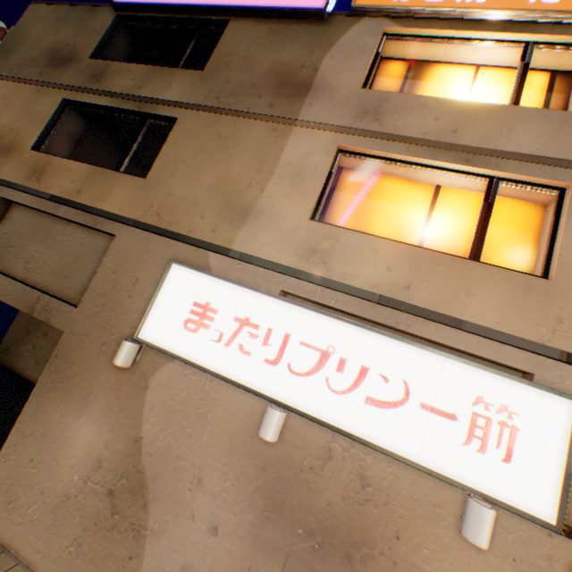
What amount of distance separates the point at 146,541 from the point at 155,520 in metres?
0.29

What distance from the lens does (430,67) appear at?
6207 millimetres

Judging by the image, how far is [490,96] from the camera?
18.8 ft

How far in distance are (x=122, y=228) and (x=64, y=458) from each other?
427 cm

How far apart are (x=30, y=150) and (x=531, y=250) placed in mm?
11185

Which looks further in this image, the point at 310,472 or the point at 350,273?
the point at 350,273

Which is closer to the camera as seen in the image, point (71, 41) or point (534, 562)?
point (534, 562)

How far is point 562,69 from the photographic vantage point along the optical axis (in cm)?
556

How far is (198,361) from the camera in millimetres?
4570

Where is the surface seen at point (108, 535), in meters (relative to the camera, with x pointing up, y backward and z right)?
(-3.79, -4.34, -2.69)

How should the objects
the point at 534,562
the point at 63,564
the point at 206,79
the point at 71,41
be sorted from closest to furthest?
the point at 534,562, the point at 63,564, the point at 206,79, the point at 71,41

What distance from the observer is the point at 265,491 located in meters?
4.09

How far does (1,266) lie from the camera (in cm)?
670

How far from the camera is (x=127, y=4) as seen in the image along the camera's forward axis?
25.3ft

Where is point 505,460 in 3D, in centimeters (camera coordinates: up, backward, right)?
(-211, -346, 265)

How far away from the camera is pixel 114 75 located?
737cm

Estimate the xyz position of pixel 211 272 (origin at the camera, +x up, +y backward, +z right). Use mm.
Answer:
(254, -5234, -1366)

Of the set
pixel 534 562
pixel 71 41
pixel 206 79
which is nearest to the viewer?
pixel 534 562

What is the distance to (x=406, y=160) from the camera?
5.18 metres

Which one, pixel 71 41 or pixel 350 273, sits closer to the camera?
pixel 350 273

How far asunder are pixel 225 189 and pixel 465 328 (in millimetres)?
4823

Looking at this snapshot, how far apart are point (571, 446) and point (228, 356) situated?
4489 millimetres

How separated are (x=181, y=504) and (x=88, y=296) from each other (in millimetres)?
4076
